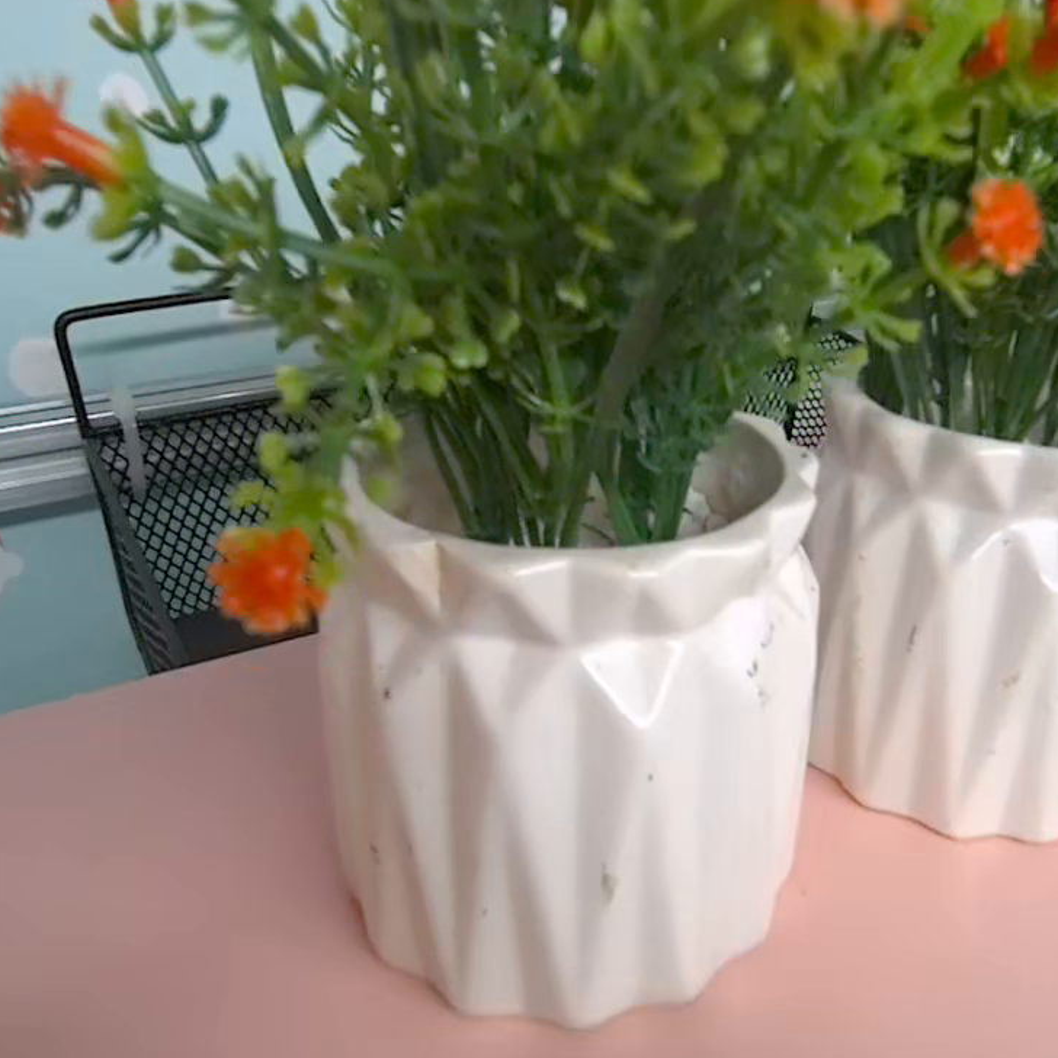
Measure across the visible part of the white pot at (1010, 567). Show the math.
True span: about 7.9 cm
Opposite edges: (997, 834), (1020, 444)
Span in pixels = sqrt((1020 - 997)^2 + (834 - 444)^2) = 391 px
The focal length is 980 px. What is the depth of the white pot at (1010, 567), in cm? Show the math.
Distance from the camera = focal length * true span / span in pixels = 980 * 7.9 / 391 = 19.8 cm
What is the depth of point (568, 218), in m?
0.097
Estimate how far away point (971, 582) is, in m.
0.189
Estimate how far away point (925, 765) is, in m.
0.207
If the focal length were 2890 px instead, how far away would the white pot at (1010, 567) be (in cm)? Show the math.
Distance from the camera = focal length * true span / span in pixels = 2890 * 7.9 / 391 = 58.4 cm
